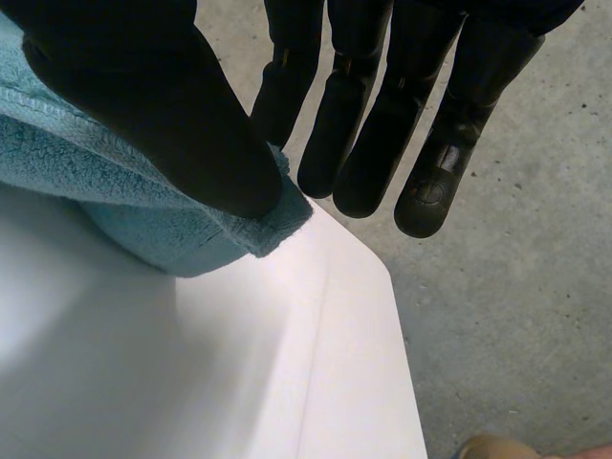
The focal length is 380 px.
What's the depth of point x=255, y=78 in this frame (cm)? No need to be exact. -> 61 cm.
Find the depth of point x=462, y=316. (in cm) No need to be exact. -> It's roughly 70 cm from the lens.
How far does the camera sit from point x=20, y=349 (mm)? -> Estimated at 153 mm.
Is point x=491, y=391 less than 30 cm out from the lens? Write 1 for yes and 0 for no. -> 0
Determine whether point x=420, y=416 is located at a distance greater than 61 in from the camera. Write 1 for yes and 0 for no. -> 0
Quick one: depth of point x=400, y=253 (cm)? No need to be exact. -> Estimated at 67 cm.
